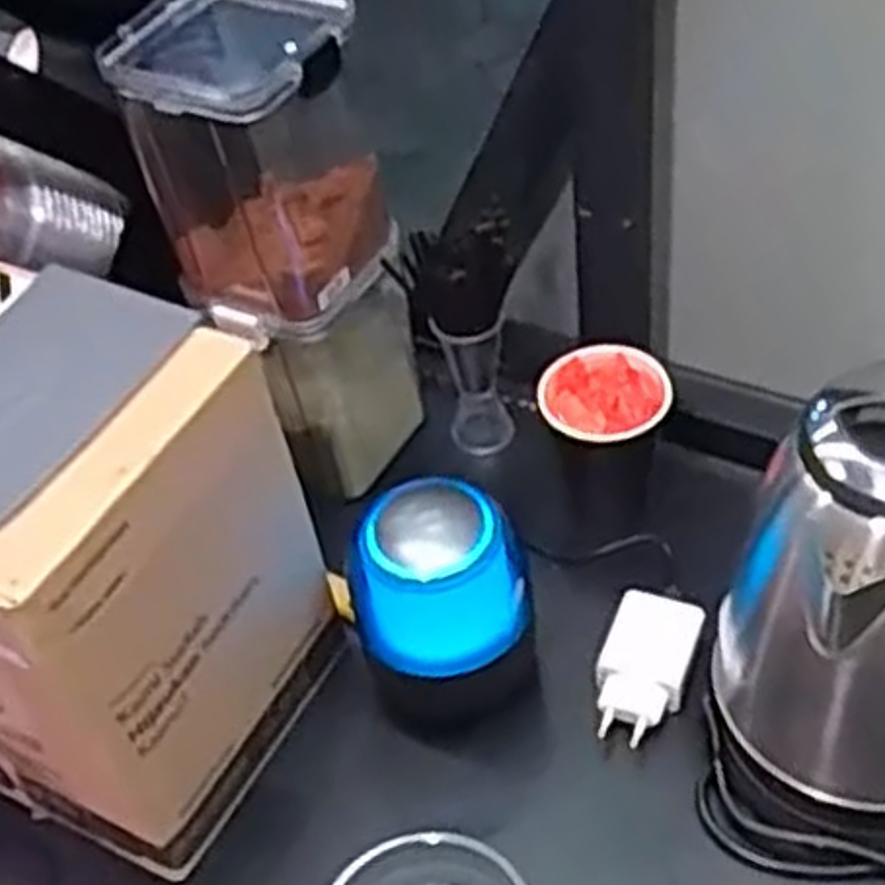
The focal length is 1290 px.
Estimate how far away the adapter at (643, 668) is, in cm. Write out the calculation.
Edge pixels: (672, 598), (629, 747)
True size ~ 8.9 cm
Size in the image = sqrt((672 - 629)**2 + (747 - 598)**2) = 155 px
Depth = focal length * true size / size in the image = 1290 * 8.9 / 155 = 74.1 cm
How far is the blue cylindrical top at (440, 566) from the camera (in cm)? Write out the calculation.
Edge pixels: (440, 477), (440, 680)
True size ~ 10.8 cm
Size in the image = 680 - 477 = 203 px
Depth = focal length * true size / size in the image = 1290 * 10.8 / 203 = 68.6 cm
